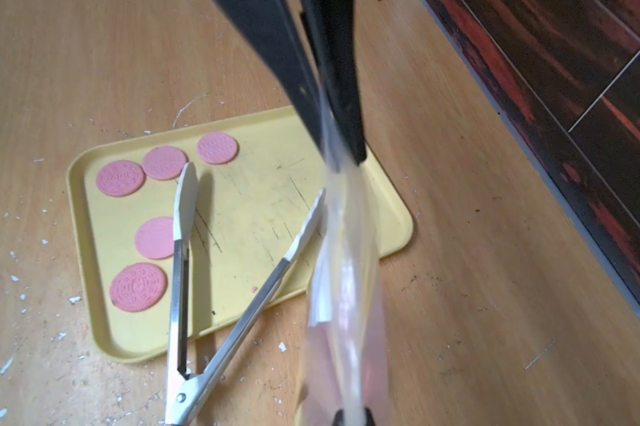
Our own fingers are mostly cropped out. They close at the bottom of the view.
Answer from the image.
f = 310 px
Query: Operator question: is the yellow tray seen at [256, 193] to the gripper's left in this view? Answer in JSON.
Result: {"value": true}
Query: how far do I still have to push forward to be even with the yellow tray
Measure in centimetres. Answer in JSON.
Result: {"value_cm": 26}
